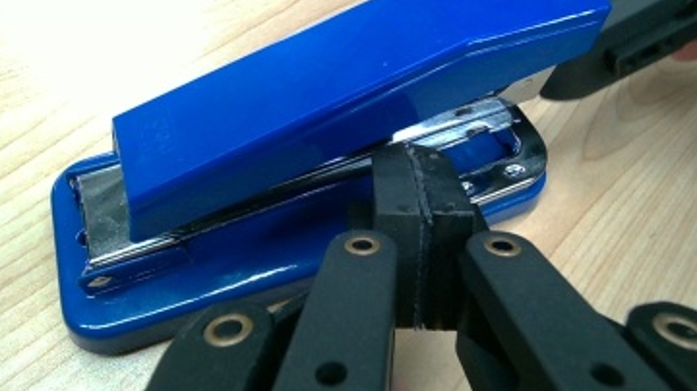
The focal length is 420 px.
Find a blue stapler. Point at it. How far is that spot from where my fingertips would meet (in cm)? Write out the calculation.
Where the fingertips would meet: at (401, 181), depth ≈ 11.2 cm
Blue stapler: at (200, 215), depth ≈ 8.6 cm
Ahead = object depth - fingertip depth = 8.6 - 11.2 = -2.6 cm
Right of the fingertips ≈ -4.3 cm
Down from the fingertips ≈ 0.6 cm
Distance = sqrt(ahead^2 + right^2 + down^2) = sqrt((-2.6)^2 + (-4.3)^2 + 0.6^2) = 5.1 cm
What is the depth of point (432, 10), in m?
0.086
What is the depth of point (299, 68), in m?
0.085
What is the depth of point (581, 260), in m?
0.125
